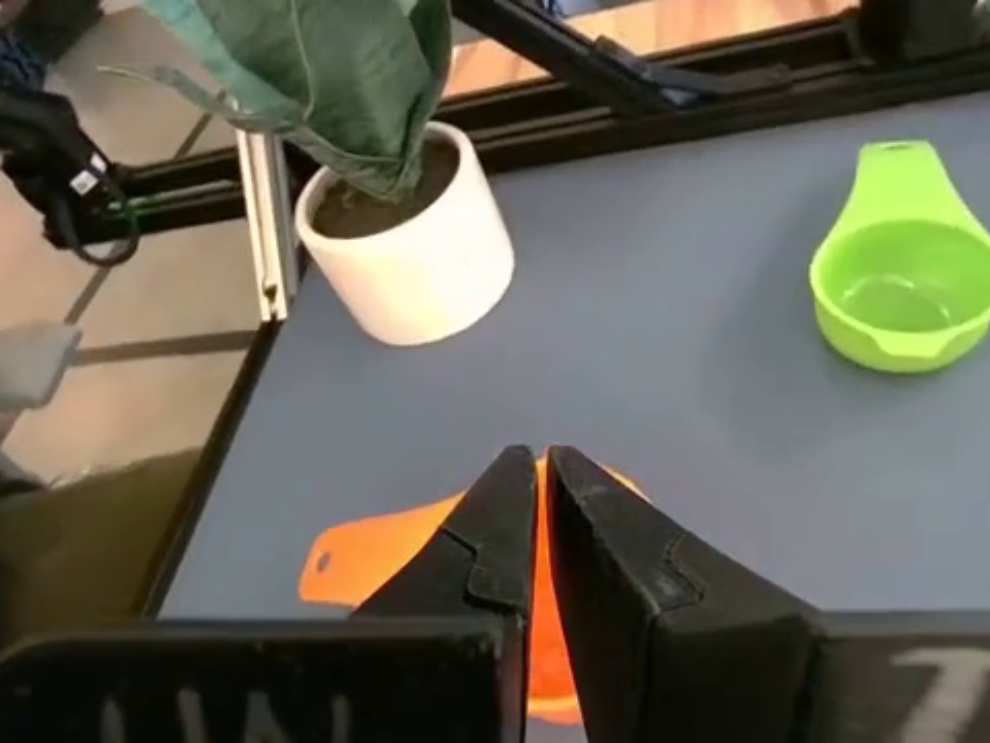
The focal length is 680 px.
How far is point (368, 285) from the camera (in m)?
0.330
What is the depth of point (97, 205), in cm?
54.5
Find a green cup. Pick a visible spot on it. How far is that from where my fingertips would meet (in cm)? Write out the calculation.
Where the fingertips would meet: pixel (551, 484), depth ≈ 10.9 cm
Green cup: pixel (916, 277), depth ≈ 27.2 cm
Ahead = object depth − fingertip depth = 27.2 − 10.9 = 16.3 cm
Right of the fingertips ≈ 16.5 cm
Down from the fingertips ≈ -5.6 cm
Distance = √(ahead² + right² + down²) = √(16.3² + 16.5² + (-5.6)²) = 23.9 cm
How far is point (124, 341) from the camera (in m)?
1.872
